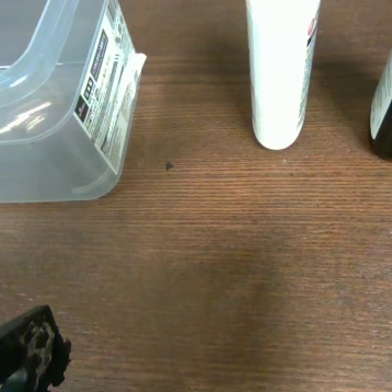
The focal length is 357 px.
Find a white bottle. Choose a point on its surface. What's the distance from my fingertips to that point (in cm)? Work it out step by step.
Where the fingertips would meet: pixel (224, 325), depth ≈ 9.5 cm
White bottle: pixel (281, 66), depth ≈ 15.1 cm
Ahead = object depth − fingertip depth = 15.1 − 9.5 = 5.6 cm
Right of the fingertips ≈ 2.4 cm
Down from the fingertips ≈ -9.0 cm
Total distance = √(ahead² + right² + down²) = √(5.6² + 2.4² + (-9.0)²) = 10.9 cm
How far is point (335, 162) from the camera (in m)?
0.20
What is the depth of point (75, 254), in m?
0.20
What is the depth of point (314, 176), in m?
0.20
